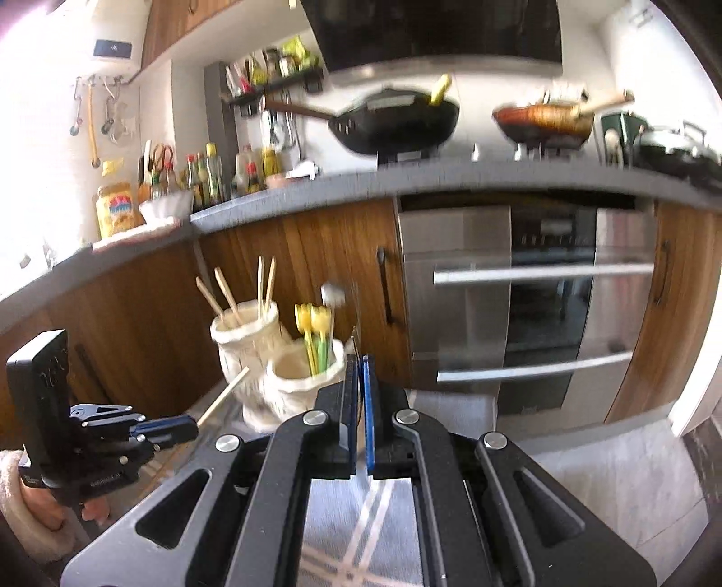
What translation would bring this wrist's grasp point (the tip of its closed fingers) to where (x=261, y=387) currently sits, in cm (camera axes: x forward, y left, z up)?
(14.1, 10.3, -5.9)

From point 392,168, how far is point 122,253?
50.5 cm

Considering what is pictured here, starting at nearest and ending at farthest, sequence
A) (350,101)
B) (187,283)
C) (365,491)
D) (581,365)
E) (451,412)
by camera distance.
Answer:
(365,491) → (451,412) → (581,365) → (187,283) → (350,101)

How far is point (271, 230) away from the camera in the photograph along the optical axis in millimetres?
533

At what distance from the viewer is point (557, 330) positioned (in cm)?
47.0

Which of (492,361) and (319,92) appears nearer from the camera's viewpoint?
(492,361)

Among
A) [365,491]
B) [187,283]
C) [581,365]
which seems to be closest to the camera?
[365,491]

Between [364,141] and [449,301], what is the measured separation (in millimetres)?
429

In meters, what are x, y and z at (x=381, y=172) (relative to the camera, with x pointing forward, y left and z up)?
(0.415, -0.037, 0.198)

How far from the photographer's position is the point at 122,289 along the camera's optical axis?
0.391 meters

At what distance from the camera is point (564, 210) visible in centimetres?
38.3

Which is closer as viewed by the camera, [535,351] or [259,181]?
[535,351]

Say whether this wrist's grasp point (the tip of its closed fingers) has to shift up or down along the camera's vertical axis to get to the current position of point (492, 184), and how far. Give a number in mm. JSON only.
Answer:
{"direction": "up", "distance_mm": 213}

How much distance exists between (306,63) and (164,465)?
118.4 cm

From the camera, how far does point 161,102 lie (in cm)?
70.3

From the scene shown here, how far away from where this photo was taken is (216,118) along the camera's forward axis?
0.907 metres

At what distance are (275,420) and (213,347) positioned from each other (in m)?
0.436

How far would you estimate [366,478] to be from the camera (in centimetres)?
24.6

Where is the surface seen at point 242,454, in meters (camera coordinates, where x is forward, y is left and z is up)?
(0.064, 0.032, -0.044)

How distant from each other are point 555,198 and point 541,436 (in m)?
0.630

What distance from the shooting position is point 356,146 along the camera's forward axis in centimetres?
63.5

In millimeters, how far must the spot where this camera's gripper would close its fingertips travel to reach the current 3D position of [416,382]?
510

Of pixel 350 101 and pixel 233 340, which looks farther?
pixel 350 101

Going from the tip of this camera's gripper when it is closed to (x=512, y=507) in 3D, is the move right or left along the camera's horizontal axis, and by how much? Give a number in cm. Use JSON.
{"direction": "right", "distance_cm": 3.4}

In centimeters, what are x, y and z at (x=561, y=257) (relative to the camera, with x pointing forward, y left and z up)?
(41.4, -38.0, 7.2)

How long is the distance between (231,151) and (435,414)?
3.941 ft

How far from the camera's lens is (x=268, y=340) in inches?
11.03
